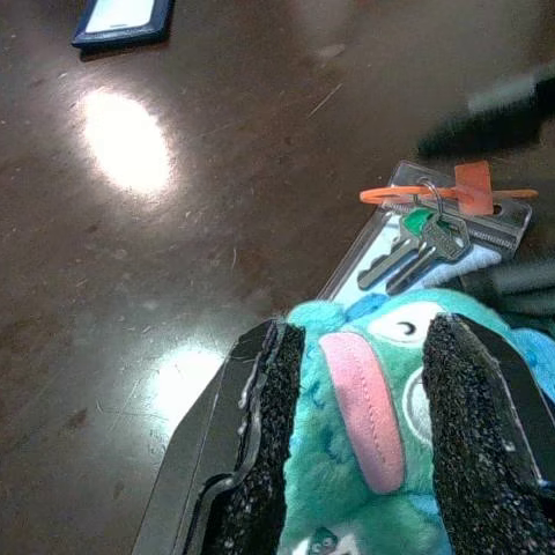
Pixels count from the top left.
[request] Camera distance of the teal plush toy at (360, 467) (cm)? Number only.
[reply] 11.8
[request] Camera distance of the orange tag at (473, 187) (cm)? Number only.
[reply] 20.5
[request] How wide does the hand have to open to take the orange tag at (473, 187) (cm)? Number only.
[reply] 1.4
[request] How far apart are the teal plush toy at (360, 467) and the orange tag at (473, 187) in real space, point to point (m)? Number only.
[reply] 0.136
